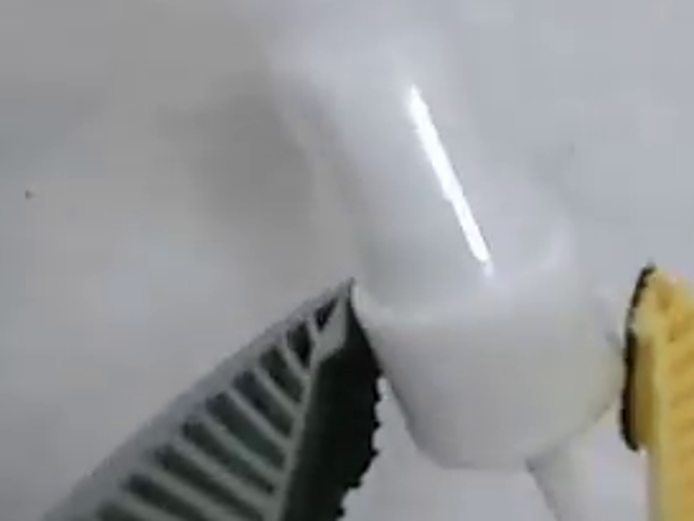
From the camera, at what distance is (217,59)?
0.463 feet

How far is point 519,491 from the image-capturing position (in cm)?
17.7

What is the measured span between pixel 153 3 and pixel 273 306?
44mm

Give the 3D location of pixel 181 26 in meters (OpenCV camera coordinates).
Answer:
(-0.020, -0.028, 0.139)

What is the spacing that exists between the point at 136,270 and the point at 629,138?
6.7 centimetres

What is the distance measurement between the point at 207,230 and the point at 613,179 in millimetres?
54

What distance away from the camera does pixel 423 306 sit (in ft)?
0.375

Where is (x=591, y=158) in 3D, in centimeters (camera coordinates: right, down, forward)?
(3.2, -1.3, 14.6)

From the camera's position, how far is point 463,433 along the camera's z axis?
0.119 m

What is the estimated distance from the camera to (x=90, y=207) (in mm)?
151

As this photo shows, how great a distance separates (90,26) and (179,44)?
0.41 inches

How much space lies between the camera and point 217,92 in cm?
14.3

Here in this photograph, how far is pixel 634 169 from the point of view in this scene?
0.146m

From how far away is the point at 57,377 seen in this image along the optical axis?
0.165m

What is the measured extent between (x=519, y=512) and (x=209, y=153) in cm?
7.5

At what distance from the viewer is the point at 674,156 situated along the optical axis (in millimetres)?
145

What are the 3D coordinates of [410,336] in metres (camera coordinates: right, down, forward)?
(0.006, 0.008, 0.115)
